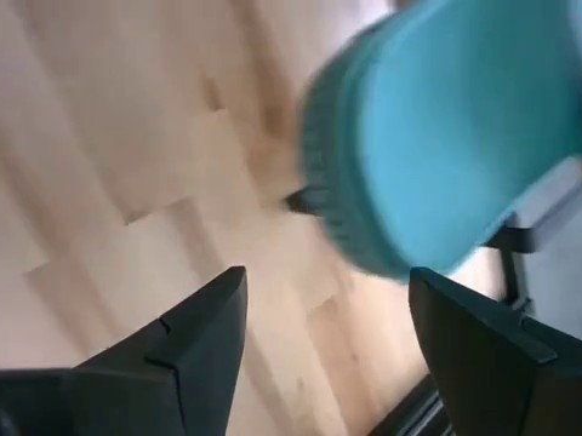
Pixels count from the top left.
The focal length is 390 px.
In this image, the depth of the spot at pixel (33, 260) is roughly 21.4 cm.
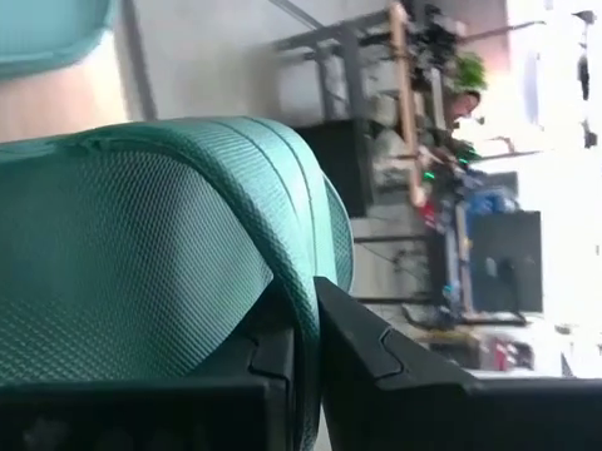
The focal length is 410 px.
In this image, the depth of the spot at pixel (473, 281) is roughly 289.1 cm.
